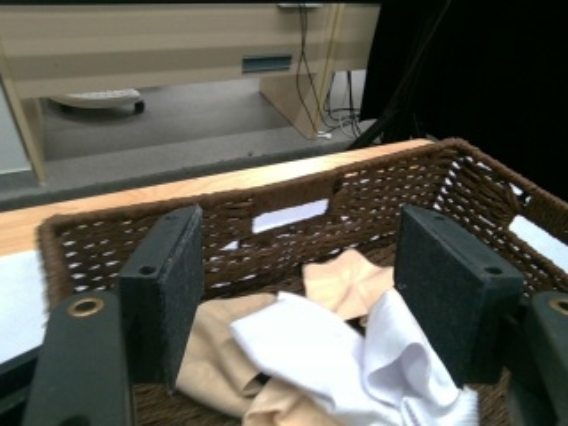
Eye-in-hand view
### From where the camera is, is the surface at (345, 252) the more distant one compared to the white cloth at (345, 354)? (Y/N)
Y

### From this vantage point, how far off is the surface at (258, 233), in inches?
13.0 in

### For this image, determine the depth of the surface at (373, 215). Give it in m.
0.395 m

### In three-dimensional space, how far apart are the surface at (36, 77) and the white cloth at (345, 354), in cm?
133.4 cm

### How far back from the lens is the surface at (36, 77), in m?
1.175 m

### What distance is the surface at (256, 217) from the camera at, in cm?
31.9 cm

